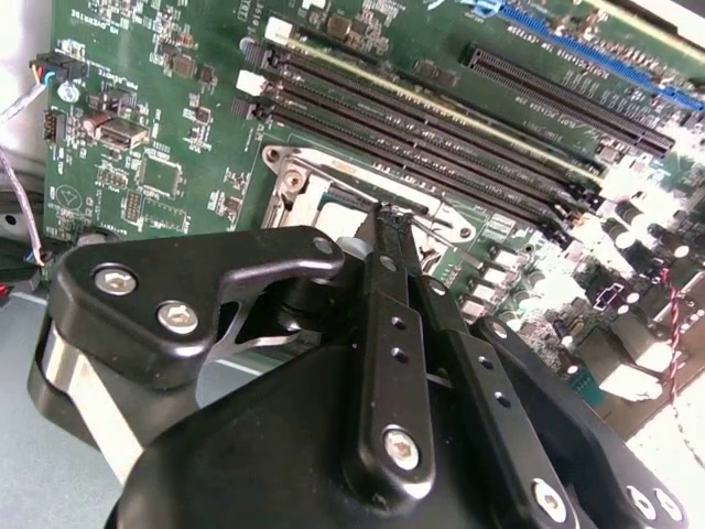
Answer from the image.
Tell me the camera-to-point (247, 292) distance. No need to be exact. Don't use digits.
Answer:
Nine centimetres.
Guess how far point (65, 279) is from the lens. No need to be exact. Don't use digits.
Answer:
Seven centimetres.
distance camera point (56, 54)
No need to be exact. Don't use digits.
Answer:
Seventeen centimetres.
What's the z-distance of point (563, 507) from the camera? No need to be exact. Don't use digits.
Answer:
Six centimetres.
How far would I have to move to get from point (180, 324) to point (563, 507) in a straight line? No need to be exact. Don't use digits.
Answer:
Seven centimetres.
